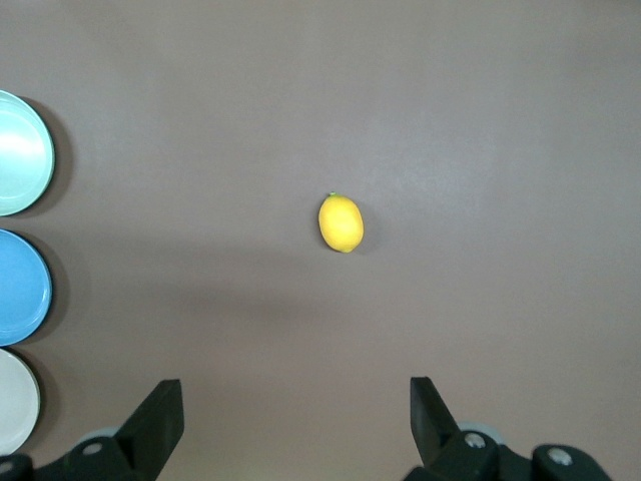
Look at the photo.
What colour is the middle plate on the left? The middle plate is blue.
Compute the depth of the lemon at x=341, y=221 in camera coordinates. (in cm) about 56.9 cm
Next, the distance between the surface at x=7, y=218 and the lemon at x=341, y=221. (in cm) about 55.6 cm
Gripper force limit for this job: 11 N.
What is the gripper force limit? 11 N
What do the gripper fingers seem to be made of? Black plastic or metal
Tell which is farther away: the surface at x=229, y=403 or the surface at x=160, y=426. the surface at x=229, y=403
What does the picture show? A lemon sits on a plain grey-brown surface, with three round plates partly in view at the left and black gripper parts along the bottom edge.
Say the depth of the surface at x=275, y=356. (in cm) about 63.9 cm
